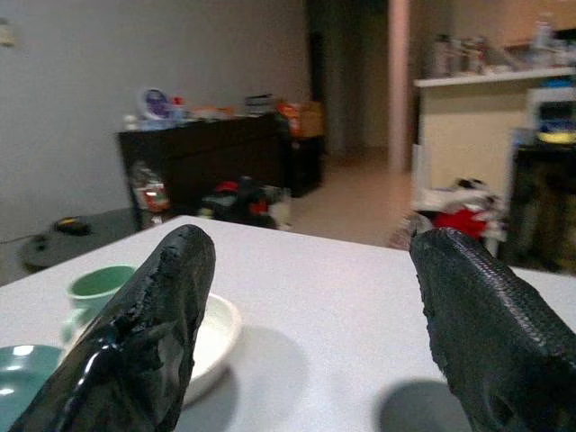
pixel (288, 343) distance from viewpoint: 16.0 inches
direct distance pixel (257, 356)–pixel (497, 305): 14.1 inches
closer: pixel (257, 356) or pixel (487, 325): pixel (487, 325)
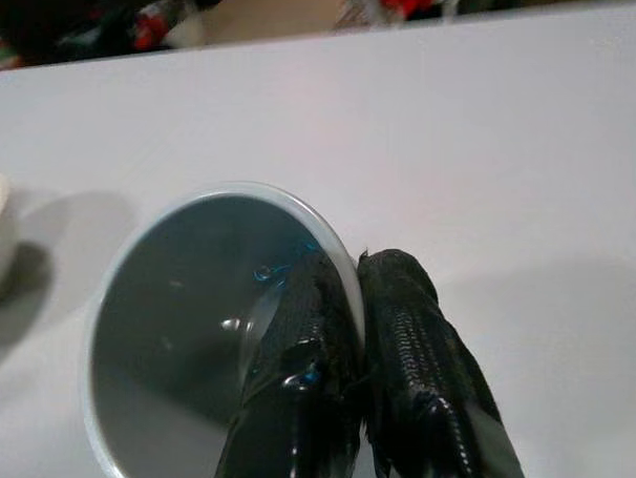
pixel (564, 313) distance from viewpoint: 8.1 inches
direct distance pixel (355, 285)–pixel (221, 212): 2.0 inches
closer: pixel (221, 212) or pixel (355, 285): pixel (355, 285)
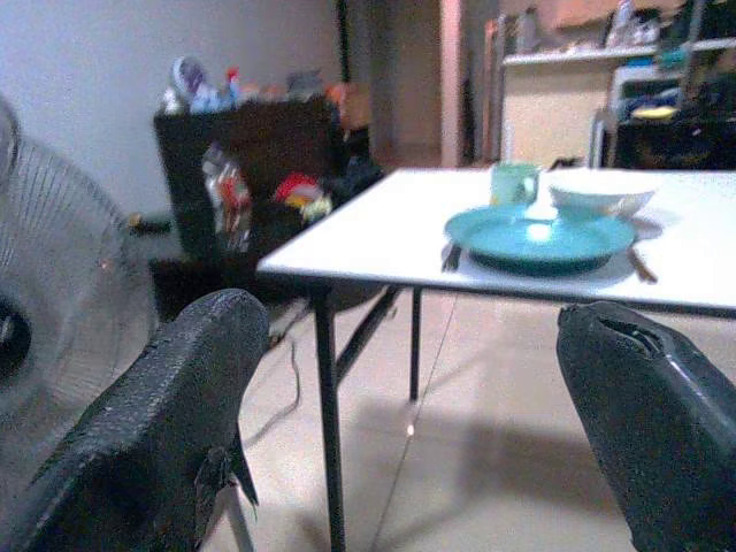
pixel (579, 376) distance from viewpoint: 3.4 inches
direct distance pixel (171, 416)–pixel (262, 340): 1.5 inches
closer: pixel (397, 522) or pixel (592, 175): pixel (592, 175)
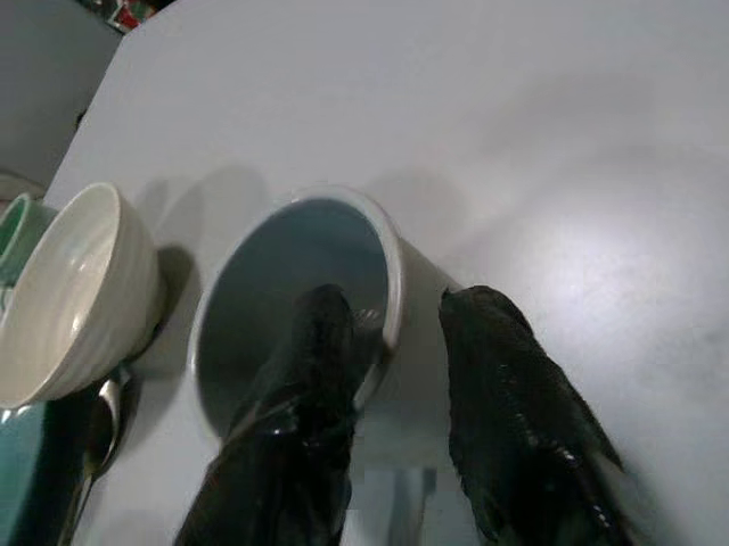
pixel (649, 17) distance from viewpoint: 7.2 inches
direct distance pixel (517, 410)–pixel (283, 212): 4.3 inches
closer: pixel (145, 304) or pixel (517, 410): pixel (517, 410)
